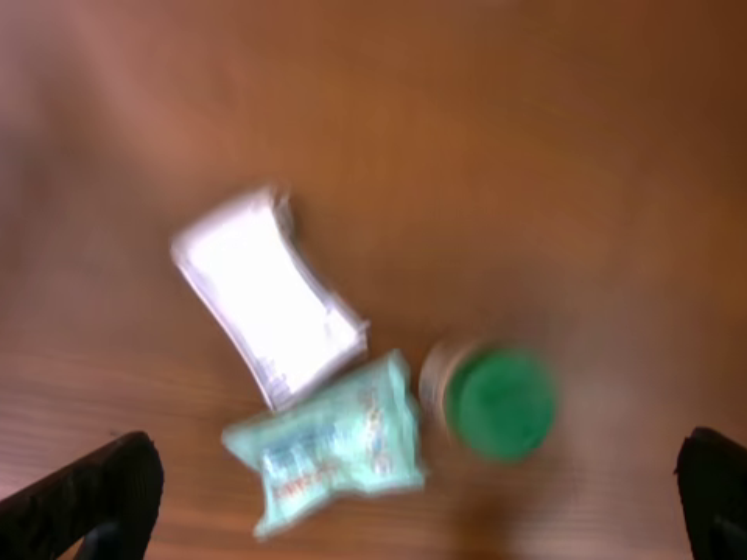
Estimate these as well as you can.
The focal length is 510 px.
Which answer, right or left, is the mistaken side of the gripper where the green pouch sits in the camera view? right
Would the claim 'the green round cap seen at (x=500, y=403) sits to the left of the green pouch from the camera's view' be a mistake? yes
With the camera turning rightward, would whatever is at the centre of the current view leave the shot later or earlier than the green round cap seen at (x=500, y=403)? earlier
